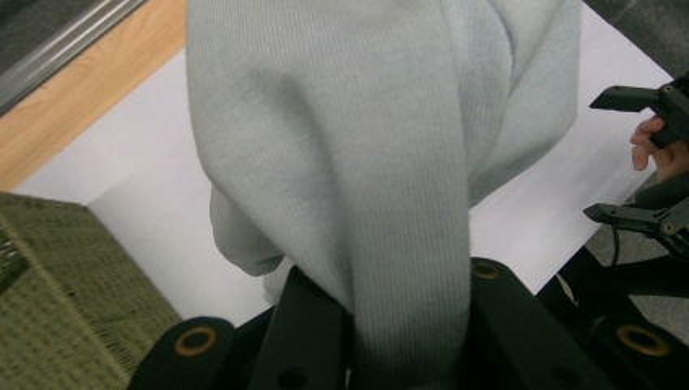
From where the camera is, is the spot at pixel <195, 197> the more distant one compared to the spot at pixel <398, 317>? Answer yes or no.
Yes
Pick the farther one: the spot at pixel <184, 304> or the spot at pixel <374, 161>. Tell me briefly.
The spot at pixel <184, 304> is farther.
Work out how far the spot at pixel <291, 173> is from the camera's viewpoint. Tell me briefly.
Around 0.067 m.
